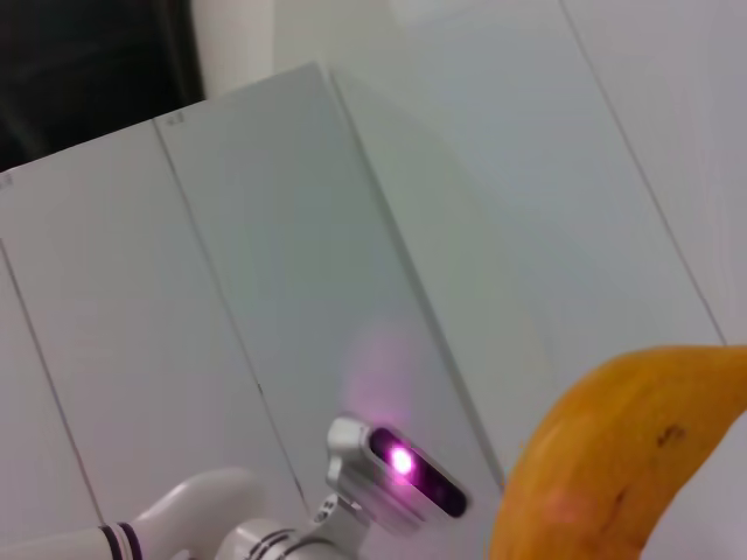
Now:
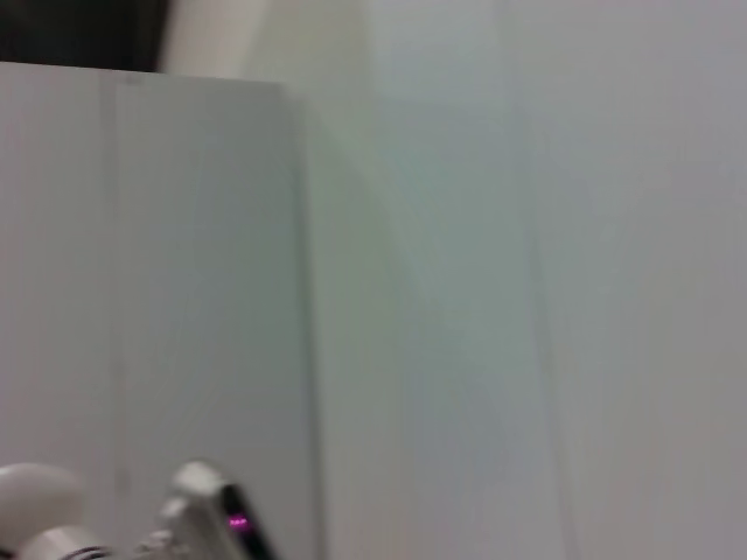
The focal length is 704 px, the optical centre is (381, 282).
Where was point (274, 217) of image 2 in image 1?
[352, 193]
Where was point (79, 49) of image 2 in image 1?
[131, 116]
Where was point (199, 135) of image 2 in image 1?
[255, 145]
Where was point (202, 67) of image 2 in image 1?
[239, 83]
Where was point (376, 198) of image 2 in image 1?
[437, 131]
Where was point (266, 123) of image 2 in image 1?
[311, 106]
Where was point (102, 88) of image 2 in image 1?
[154, 137]
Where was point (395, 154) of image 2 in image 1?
[438, 79]
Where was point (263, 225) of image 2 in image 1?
[345, 205]
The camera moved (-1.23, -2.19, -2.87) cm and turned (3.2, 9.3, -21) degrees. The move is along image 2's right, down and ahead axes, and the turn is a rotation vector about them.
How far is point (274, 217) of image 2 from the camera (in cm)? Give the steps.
Same point in image 1: (352, 193)
Lens distortion: small
Without the rotation = (352, 193) rotated by (-3.2, -9.3, 21) degrees = (266, 205)
Shift in y = 205 - 217 = -12 px
Pixels from centre = 205 - 282 = -77 px
Depth = (focal length * move down - pixels from centre * move ahead) / shift = (704 * (-2.19) - (-77) * (-2.87)) / (-12) = (-1541.76 - 220.99) / (-12) = -1762.75 / (-12) = 146.9 cm
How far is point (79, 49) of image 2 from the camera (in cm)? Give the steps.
Same point in image 1: (131, 116)
Lens distortion: small
Without the rotation = (131, 116) rotated by (-3.2, -9.3, 21) degrees = (77, 43)
Shift in y = 43 - 49 = -6 px, too small to triangulate
Depth by eye ~ 382.8 cm
